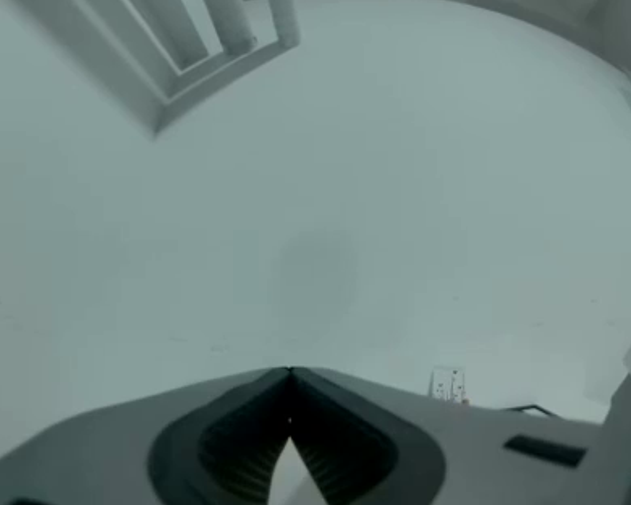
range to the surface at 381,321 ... 58.0 centimetres
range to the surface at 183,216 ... 66.5 centimetres
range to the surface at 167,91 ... 76.6 centimetres
